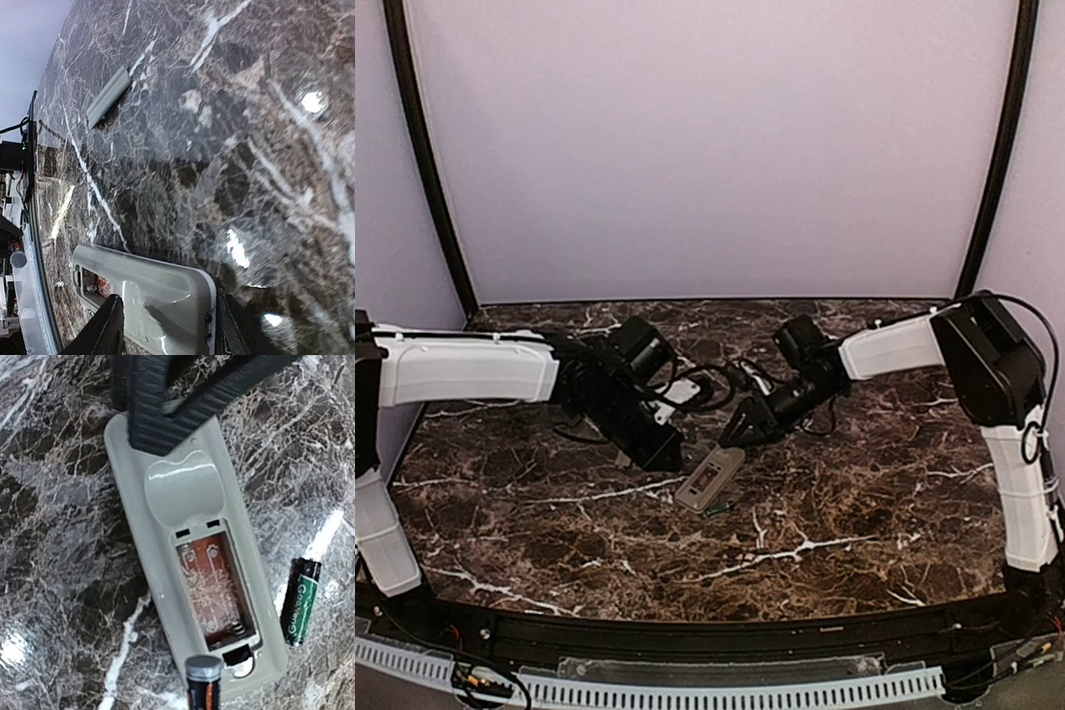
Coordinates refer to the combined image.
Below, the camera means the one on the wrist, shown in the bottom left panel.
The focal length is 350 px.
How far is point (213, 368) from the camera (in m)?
0.158
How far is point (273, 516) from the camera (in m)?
0.165
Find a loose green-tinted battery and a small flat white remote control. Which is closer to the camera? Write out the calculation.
Loose green-tinted battery: at (300, 600), depth ~ 16.0 cm
Small flat white remote control: at (185, 490), depth ~ 13.4 cm
Compare the depths: 13.4 < 16.0
Closer to the camera: small flat white remote control
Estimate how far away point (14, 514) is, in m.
0.140
